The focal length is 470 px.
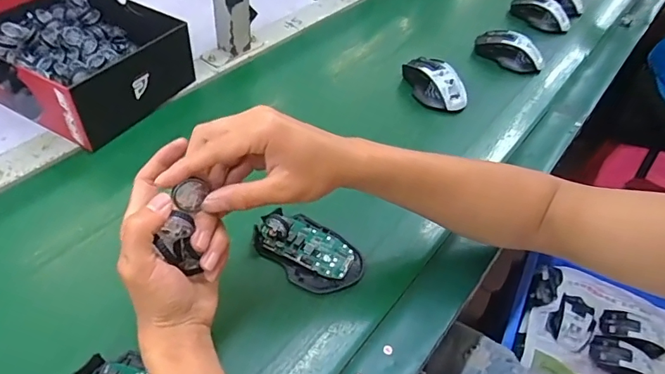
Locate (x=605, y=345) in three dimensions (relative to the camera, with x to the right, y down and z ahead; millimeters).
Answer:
(482, 279, 827)

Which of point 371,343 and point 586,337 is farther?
point 586,337

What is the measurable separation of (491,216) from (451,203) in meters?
0.044

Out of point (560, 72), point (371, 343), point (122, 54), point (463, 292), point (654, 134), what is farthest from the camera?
point (654, 134)

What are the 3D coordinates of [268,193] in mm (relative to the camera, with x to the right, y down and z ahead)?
(-47, 5, 341)

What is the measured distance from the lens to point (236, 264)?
0.467m

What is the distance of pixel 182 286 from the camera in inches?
13.10

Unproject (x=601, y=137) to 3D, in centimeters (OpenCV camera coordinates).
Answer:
(64.5, -11.9, 111.9)

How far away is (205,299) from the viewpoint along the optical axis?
352mm

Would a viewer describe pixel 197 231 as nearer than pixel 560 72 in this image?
Yes

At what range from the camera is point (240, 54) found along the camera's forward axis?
27.94 inches

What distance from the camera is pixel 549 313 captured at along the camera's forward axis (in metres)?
0.880

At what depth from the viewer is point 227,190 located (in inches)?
13.37

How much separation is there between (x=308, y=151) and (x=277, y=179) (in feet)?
0.099

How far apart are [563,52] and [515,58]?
130 millimetres

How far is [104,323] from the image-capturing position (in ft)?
1.446

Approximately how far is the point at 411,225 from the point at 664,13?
933 millimetres

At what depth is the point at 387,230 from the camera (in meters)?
0.502

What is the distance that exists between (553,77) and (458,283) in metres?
0.452

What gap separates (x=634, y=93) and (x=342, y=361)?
1.144 metres

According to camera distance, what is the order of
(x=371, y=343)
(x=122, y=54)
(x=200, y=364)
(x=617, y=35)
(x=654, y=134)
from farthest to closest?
(x=654, y=134), (x=617, y=35), (x=122, y=54), (x=371, y=343), (x=200, y=364)

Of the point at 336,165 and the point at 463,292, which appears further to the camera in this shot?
the point at 463,292

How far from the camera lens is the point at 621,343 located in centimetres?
82.4
